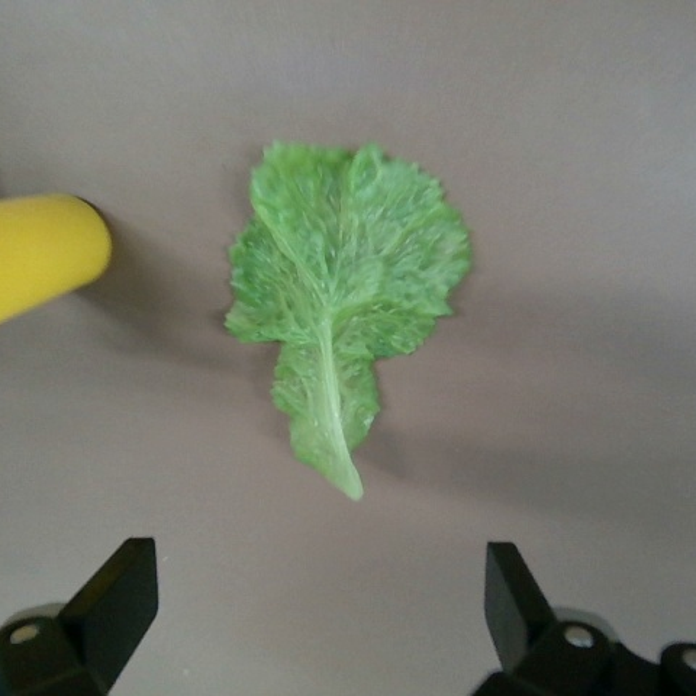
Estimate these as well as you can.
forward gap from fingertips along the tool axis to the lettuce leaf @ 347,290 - 122 mm.
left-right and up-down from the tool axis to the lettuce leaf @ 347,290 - 4 mm to the right, 75 mm up.
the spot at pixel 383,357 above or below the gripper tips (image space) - Above.
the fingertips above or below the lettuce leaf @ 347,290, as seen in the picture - Below.
